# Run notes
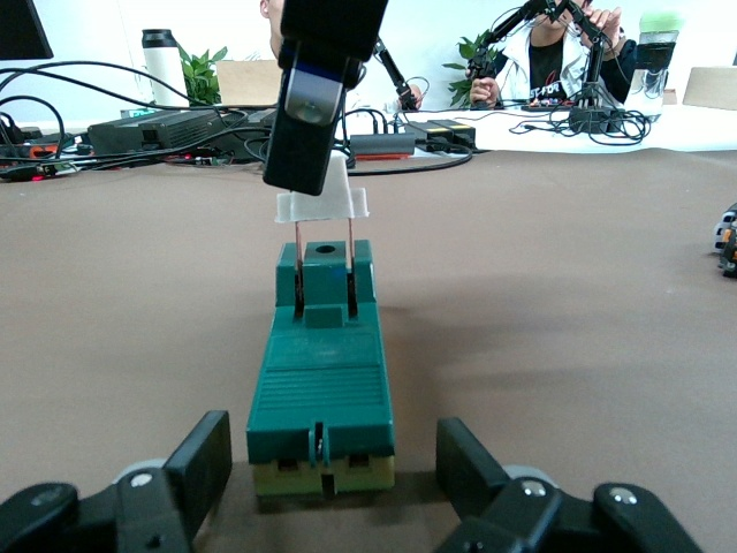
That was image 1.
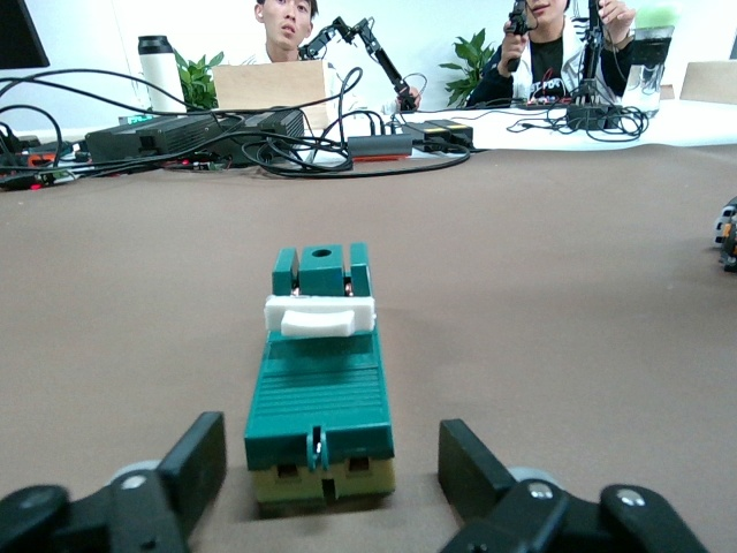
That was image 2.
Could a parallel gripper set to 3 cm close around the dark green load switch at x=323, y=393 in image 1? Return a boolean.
False

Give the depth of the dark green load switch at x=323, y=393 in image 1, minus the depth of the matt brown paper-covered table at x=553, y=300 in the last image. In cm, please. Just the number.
-10

